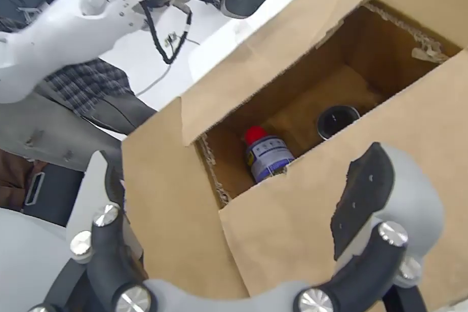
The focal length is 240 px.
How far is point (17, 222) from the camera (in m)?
0.355
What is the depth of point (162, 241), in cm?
25.2
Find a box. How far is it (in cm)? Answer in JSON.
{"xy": [443, 48], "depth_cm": 18.1}
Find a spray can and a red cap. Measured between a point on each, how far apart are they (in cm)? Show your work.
Spray can: pixel (267, 154), depth ≈ 33.5 cm
Red cap: pixel (254, 133), depth ≈ 38.1 cm
Gap in the image plane ≈ 3.3 cm
Depth gap = 38.1 − 33.5 = 4.6 cm
Straight-line distance = √(gap in the image plane² + depth gap²) = √(3.3² + 4.6²) = 5.7 cm
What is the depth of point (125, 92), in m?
0.890
